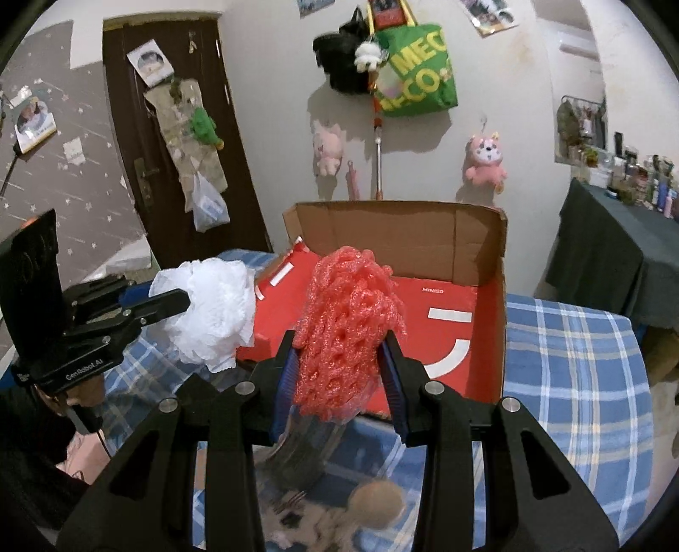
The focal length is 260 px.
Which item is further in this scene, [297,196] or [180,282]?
[297,196]

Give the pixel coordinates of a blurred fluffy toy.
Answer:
(339, 518)

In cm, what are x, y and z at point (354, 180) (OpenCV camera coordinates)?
(8.8, -45.6, 127.6)

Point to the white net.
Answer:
(216, 314)

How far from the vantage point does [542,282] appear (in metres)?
1.062

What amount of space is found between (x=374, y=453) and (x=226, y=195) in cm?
161.2

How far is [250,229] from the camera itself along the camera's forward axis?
1.717 m

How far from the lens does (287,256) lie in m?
0.462

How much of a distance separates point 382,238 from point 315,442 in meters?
0.320

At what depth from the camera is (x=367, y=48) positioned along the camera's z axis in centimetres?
70.9

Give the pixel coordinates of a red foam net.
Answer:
[348,322]

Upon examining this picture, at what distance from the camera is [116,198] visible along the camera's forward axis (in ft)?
2.787

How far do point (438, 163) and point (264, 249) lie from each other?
4.327ft

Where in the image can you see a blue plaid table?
(572, 361)

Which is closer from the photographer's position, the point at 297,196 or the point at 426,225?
the point at 426,225

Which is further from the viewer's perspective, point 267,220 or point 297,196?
point 267,220

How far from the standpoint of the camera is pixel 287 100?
3.966 ft

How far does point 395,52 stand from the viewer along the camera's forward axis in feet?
2.275

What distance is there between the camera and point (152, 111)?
914mm

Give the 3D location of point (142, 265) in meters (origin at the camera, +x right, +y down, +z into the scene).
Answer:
(-0.942, -0.027, 1.014)

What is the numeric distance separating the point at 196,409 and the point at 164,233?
141.2 cm
